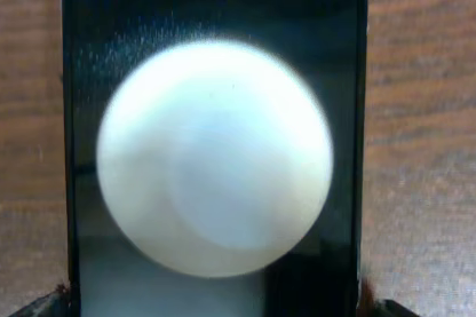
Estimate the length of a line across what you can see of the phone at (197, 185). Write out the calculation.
Physical size ~ 7.7 cm
Endpoints: (66, 185), (361, 185)
Apparent size = 361 - 66 = 295 px
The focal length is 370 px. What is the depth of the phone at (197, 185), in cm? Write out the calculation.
Distance from the camera = focal length * physical size / apparent size = 370 * 7.7 / 295 = 9.7 cm
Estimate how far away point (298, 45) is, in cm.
9.2
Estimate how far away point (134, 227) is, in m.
0.10
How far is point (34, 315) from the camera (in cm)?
7.9
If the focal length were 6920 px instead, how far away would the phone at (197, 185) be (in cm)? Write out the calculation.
Distance from the camera = focal length * physical size / apparent size = 6920 * 7.7 / 295 = 180.6 cm
